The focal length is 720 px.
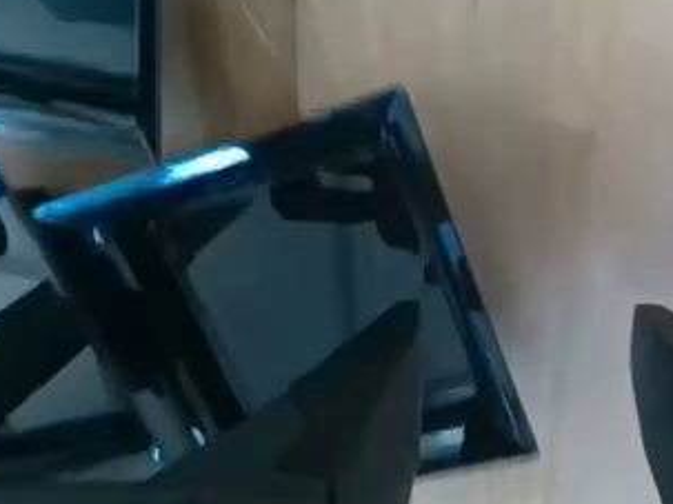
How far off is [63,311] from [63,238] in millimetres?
12

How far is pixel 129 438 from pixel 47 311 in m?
0.02

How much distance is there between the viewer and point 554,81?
123 mm

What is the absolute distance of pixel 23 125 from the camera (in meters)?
0.13

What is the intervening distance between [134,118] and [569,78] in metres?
0.07

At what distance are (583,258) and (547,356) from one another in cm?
2.3

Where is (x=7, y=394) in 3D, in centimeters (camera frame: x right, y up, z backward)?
(-5.2, -2.3, -12.7)

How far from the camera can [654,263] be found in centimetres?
13.0

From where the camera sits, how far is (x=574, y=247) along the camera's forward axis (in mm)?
134

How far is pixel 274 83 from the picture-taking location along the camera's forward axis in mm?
137

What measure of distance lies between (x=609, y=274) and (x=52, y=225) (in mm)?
97

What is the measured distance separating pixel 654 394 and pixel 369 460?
4.5 cm

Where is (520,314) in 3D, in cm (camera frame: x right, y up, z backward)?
(3.7, -1.3, -14.2)

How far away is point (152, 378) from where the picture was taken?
12.3 centimetres

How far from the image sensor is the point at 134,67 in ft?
0.41

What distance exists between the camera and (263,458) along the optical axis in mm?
64

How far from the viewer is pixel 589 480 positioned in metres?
0.15

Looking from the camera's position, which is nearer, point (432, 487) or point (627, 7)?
point (627, 7)

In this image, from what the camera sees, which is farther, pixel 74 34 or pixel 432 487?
pixel 432 487

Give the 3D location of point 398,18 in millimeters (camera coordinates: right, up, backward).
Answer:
(11, 42, -127)
